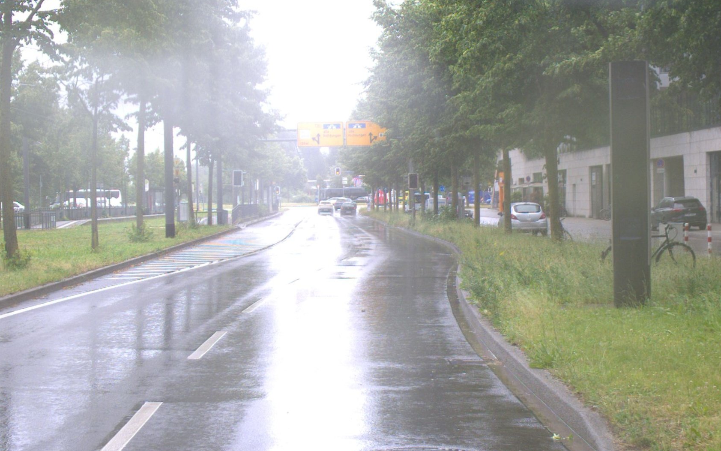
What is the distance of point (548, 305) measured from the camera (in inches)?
668

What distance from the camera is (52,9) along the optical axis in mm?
27684

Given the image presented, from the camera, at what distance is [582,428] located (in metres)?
9.56

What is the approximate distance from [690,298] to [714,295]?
0.38m

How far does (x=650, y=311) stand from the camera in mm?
16308

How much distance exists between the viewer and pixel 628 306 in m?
17.0

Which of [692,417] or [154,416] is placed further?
[154,416]

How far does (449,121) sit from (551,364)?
5699cm

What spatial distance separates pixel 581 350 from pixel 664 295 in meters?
6.64

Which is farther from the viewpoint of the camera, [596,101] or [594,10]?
[596,101]

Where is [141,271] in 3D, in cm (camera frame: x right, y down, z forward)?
(-450, 94, 3008)

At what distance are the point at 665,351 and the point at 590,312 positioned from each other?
4311 millimetres

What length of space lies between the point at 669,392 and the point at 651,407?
612mm

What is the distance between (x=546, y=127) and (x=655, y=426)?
31767mm

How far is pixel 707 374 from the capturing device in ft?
36.1

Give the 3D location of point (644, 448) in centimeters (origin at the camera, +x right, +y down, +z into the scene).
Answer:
(168, 131, 870)

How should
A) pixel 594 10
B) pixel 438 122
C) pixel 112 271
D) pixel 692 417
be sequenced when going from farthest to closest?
pixel 438 122 → pixel 112 271 → pixel 594 10 → pixel 692 417

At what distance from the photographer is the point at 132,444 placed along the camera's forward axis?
895cm

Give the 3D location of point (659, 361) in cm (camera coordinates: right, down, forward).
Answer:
(237, 107, 1168)

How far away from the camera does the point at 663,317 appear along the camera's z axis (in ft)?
51.8

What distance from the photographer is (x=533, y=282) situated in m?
19.4

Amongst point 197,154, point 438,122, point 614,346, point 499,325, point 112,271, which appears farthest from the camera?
point 197,154
